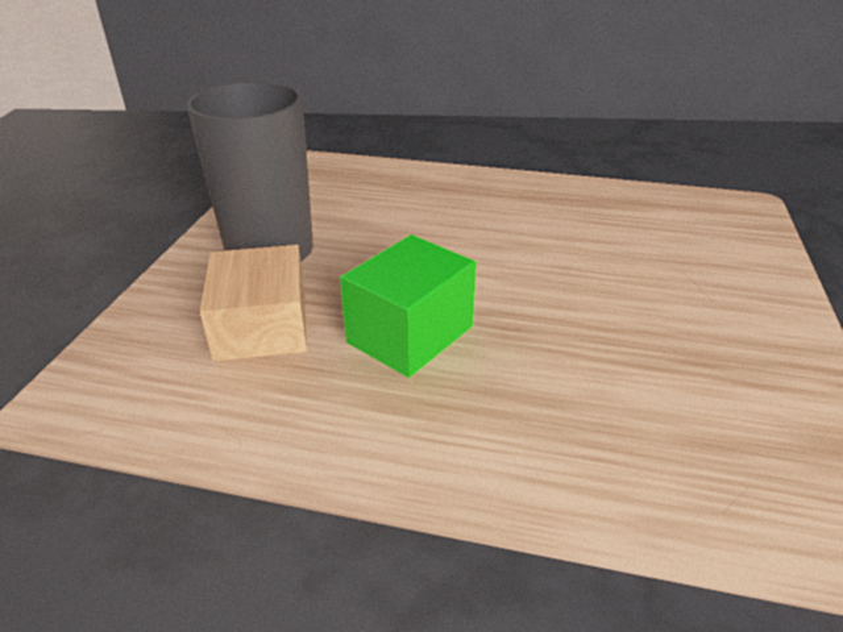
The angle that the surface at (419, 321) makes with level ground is 90°.
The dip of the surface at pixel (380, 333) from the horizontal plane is 90°.
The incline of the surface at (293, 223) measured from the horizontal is 88°.
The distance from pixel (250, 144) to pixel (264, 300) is 8.0 centimetres.
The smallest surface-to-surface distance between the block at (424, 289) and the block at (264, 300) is 1.8 centimetres.
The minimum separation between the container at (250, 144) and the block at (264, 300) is 2.1 centimetres.
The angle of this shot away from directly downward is 53°.
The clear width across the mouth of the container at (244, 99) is 5.2 centimetres.
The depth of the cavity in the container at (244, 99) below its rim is 8.1 centimetres.
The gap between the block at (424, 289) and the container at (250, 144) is 6.9 centimetres.
